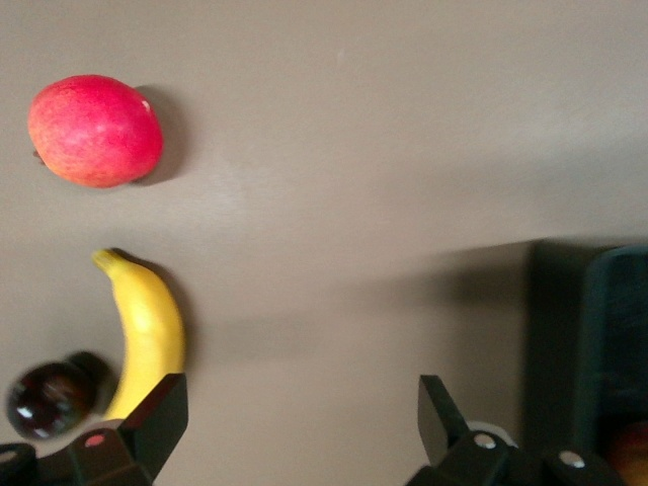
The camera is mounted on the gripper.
In reality, the red fruit is 3.0 in wide.
The red fruit is at a depth of 9.5 in.
